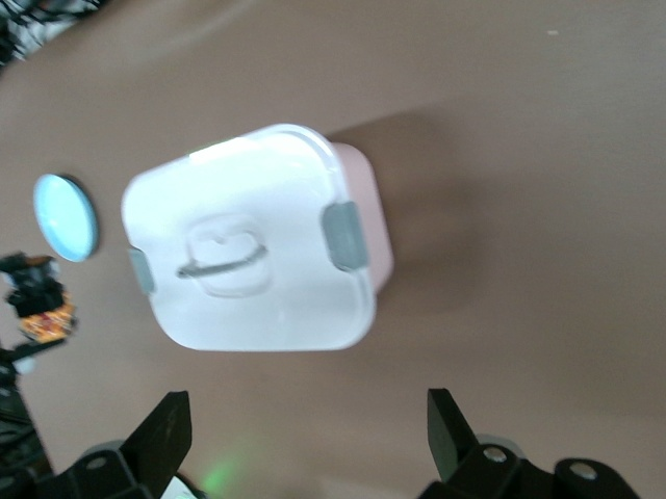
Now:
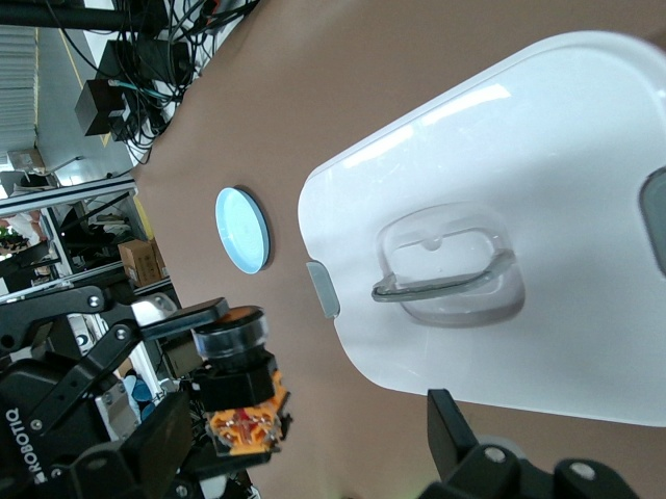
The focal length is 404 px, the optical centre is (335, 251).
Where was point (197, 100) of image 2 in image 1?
[20, 82]
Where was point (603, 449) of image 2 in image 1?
[342, 385]
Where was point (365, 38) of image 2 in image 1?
[192, 75]
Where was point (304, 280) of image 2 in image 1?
[130, 268]
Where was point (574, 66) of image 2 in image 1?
[291, 144]
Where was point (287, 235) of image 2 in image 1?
[115, 226]
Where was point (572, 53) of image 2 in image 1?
[290, 137]
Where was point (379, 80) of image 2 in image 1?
[201, 109]
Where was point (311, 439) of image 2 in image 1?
[131, 420]
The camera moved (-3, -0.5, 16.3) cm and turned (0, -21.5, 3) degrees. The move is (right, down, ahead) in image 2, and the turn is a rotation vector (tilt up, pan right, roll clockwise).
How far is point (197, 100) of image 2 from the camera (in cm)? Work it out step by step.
Match in image 1: (20, 82)
Lens distortion: small
Corrected for the turn = (20, 82) rotated by (0, 21.5, -3) degrees = (209, 123)
Shift in y = 123 - 100 = 23 px
Pixels from centre = 123 - 251 = -128 px
Depth = (focal length * move down - pixels from centre * move ahead) / shift = (404 * (-0.5) - (-128) * 16.3) / 23 = (-202 - (-2086.4)) / 23 = 1884.4 / 23 = 81.9 cm
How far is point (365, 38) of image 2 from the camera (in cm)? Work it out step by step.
Match in image 1: (192, 75)
Lens distortion: small
Corrected for the turn = (192, 75) rotated by (0, 21.5, -3) degrees = (341, 89)
Shift in y = 89 - 38 = 51 px
Pixels from centre = 89 - 251 = -162 px
Depth = (focal length * move down - pixels from centre * move ahead) / shift = (404 * (-0.5) - (-162) * 16.3) / 51 = (-202 - (-2640.6)) / 51 = 2438.6 / 51 = 47.8 cm
